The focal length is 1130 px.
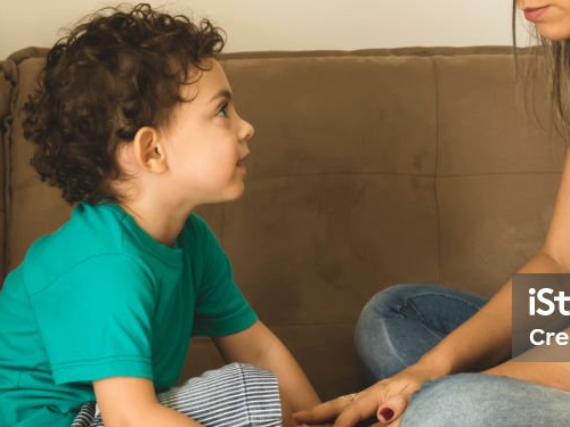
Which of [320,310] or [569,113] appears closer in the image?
[569,113]

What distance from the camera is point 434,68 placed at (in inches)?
80.5

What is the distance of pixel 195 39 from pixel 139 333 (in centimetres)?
41

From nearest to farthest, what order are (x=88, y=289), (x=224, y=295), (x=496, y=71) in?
(x=88, y=289)
(x=224, y=295)
(x=496, y=71)

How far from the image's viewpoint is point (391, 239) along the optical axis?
1997 mm

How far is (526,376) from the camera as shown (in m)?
1.36

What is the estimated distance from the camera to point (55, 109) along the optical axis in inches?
61.3

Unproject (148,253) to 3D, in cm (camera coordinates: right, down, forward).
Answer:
(-18, 5, 151)

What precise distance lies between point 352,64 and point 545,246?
1.77ft

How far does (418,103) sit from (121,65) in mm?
683

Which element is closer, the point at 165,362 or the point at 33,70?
the point at 165,362

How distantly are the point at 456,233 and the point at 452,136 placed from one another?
18 cm

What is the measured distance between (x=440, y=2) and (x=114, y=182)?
108 centimetres

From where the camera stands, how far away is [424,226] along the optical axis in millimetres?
1998

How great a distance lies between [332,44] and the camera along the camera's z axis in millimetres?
2397

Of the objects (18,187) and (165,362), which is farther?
(18,187)

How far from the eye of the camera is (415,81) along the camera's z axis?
6.67 feet

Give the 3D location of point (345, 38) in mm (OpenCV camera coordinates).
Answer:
(129, -374, 2394)

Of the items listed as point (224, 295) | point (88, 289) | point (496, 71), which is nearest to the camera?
point (88, 289)

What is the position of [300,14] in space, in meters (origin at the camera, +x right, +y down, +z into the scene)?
(0.03, -0.42, 2.39)

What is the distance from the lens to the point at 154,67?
1518 mm

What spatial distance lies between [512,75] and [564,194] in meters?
0.40

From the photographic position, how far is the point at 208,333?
1768 mm
